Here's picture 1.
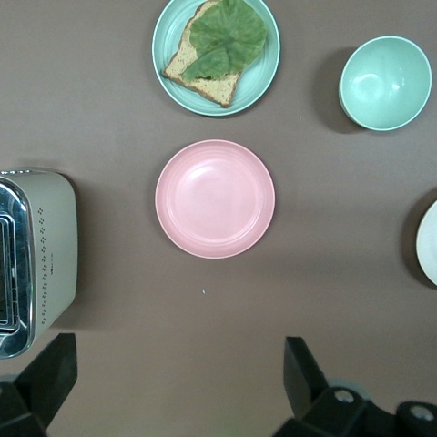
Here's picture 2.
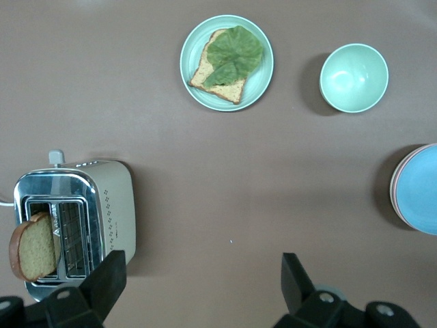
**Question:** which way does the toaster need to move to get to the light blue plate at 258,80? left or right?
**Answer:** right

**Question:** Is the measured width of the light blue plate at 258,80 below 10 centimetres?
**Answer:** no

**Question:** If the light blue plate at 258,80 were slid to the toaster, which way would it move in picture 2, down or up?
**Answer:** down

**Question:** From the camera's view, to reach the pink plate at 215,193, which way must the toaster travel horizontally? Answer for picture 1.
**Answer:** right

